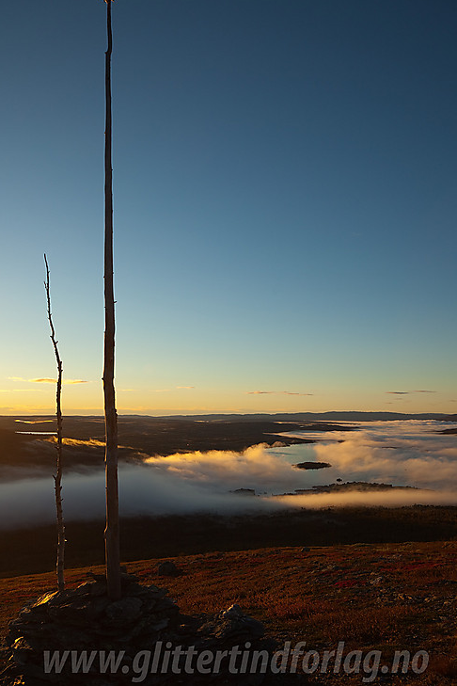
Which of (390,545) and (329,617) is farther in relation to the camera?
(390,545)

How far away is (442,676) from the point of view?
11953 mm

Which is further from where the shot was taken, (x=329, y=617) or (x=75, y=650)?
(x=329, y=617)

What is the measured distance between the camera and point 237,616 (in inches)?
510

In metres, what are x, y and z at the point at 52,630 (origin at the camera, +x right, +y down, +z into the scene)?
(-5.13, 8.37, 11.17)

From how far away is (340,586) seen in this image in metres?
25.0

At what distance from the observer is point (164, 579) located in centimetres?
3602

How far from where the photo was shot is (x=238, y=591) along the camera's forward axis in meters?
26.6

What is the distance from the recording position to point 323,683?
39.3 ft

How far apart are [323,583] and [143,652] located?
19.5m

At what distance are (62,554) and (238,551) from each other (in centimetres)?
4013

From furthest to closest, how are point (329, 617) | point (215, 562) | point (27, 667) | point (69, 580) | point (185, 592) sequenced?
point (215, 562) > point (69, 580) > point (185, 592) > point (329, 617) > point (27, 667)

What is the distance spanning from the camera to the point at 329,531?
7274 centimetres

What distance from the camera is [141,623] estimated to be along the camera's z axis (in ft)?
37.4

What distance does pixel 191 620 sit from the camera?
12.8m

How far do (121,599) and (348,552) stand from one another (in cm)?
3578

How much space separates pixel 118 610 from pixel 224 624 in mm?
3539

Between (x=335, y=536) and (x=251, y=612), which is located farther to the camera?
(x=335, y=536)

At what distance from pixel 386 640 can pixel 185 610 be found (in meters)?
12.2

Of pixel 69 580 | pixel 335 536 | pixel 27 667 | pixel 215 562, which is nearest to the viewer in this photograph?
pixel 27 667

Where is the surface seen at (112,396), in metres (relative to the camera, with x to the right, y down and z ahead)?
(-3.92, 1.86, 13.37)

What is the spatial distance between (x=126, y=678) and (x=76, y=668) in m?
1.43

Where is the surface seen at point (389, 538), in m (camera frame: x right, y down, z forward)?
(26.70, 32.75, 65.83)
